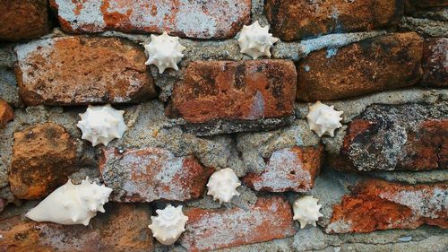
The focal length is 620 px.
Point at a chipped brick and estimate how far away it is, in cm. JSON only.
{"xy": [81, 71], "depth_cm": 92.9}
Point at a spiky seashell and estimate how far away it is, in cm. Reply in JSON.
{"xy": [72, 204], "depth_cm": 93.5}
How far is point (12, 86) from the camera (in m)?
0.950
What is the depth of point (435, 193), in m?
1.055
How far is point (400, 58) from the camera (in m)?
1.010
